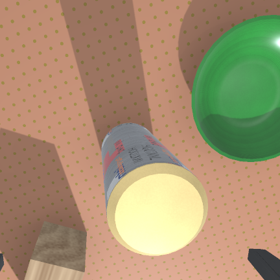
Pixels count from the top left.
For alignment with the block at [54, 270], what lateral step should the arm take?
left by 5.2 centimeters
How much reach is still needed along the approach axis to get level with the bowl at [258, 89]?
15.2 centimeters
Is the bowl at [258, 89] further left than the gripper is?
nope
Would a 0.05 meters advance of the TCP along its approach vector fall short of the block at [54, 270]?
yep
